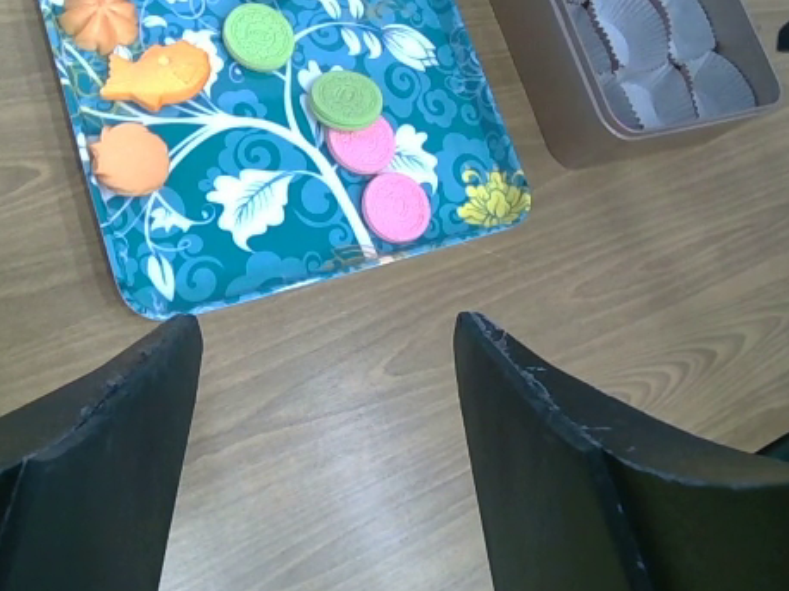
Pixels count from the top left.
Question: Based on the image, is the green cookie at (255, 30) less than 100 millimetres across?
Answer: Yes

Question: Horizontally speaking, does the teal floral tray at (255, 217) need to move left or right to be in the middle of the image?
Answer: Right

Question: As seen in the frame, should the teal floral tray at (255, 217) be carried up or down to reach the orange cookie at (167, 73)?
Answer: Up

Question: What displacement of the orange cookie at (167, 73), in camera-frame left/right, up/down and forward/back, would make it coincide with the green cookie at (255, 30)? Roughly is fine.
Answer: 44 millimetres to the right / 35 millimetres up / 35 millimetres forward

